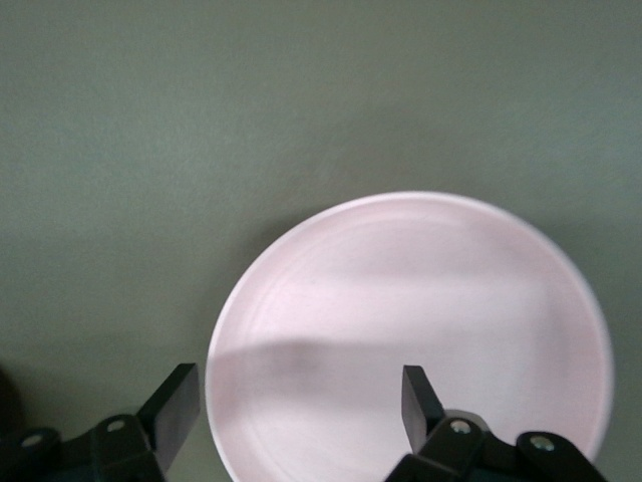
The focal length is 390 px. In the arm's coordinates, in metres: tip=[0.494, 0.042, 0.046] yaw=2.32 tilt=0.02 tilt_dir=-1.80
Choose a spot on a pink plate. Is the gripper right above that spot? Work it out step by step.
Pink plate: pixel (442, 283)
Spot straight below the gripper: (306, 349)
Offset right in the picture: about 0.076 m
Offset up in the picture: about 0.036 m
Picture right, in the arm's axes = (cos(yaw), sin(yaw)) = (cos(2.32), sin(2.32)) = (-0.681, 0.732)
Picture up, in the arm's axes = (-sin(yaw), cos(yaw)) = (-0.732, -0.681)
Move = offset right * picture right + offset up * picture up = 0.076 * (-0.681, 0.732) + 0.036 * (-0.732, -0.681) = (-0.078, 0.031) m
New position = tip + move = (0.494, 0.042) + (-0.078, 0.031) = (0.416, 0.073) m
Length of the move = sqrt((-0.078)^2 + 0.031^2) = 0.084 m
Lined up (within 0.02 m)? 0.084 >= 0.02, so no
